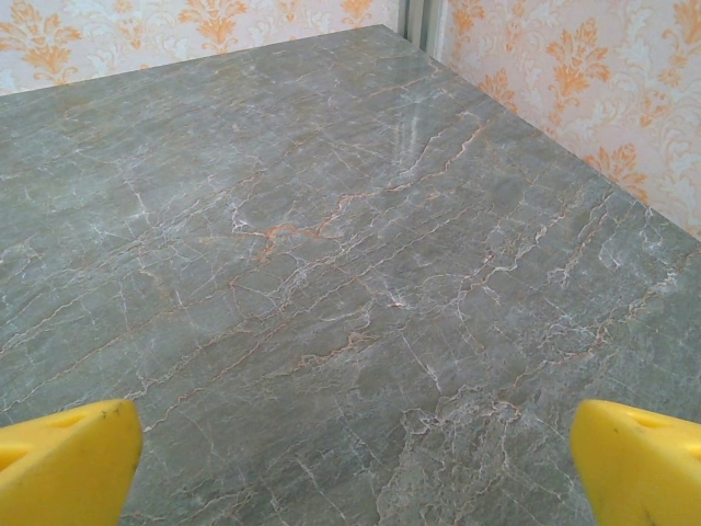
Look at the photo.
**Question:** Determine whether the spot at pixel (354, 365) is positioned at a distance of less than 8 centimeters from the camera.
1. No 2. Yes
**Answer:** 1.

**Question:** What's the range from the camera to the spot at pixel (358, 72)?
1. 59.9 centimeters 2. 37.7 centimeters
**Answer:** 2.

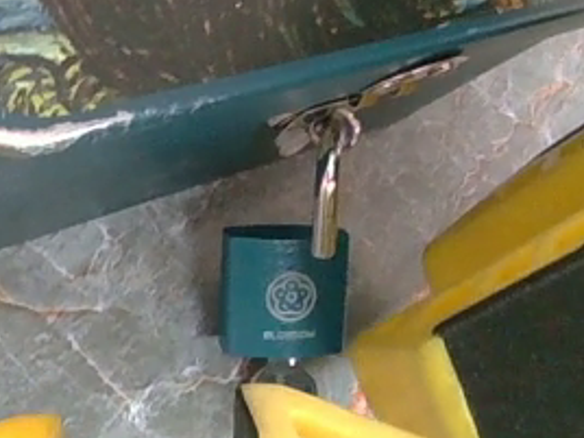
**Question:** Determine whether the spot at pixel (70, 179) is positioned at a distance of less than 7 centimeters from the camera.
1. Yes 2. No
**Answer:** 2.

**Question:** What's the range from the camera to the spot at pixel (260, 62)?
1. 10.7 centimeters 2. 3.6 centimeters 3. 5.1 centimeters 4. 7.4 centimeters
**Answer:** 1.

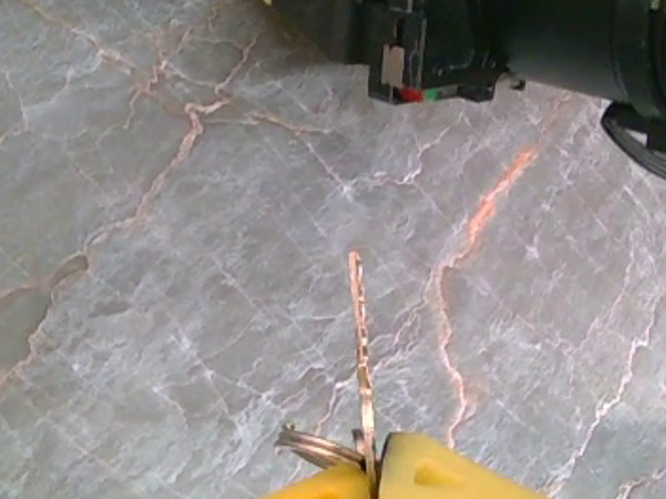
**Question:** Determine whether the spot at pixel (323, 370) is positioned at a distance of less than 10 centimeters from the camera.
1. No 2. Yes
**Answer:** 1.

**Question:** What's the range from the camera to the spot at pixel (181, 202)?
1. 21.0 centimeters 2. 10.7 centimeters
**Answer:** 1.

